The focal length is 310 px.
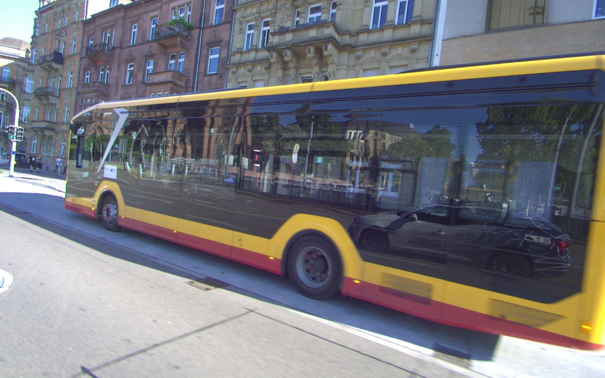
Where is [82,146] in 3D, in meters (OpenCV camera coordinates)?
(-6.28, -1.39, 8.82)

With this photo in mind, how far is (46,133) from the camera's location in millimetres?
34471

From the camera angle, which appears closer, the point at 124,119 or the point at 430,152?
the point at 430,152

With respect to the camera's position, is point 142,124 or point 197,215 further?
point 142,124

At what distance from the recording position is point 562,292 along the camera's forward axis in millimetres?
3034

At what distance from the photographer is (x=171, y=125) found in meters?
6.49

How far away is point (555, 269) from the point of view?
310 cm

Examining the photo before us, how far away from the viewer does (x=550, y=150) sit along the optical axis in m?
4.69

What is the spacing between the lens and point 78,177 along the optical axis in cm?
852

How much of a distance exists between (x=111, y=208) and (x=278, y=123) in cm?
533

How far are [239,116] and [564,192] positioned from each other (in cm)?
548

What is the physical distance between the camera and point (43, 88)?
37440mm

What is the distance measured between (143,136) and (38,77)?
147 feet

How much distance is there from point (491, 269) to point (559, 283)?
0.59 metres

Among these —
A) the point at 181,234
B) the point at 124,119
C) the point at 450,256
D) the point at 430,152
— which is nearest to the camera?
the point at 450,256

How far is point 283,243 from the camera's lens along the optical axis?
16.0 ft

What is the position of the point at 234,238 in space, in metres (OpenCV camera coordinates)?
(-1.22, 0.70, 5.46)

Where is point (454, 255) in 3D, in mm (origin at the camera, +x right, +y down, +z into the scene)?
(1736, 645, 3575)

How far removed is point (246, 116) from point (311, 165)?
8.31 ft

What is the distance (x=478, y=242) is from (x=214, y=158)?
7.63 metres

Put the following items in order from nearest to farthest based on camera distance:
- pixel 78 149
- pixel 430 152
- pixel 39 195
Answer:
pixel 430 152
pixel 78 149
pixel 39 195

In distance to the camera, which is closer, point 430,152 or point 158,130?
point 430,152

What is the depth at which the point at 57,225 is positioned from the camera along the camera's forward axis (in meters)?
7.92
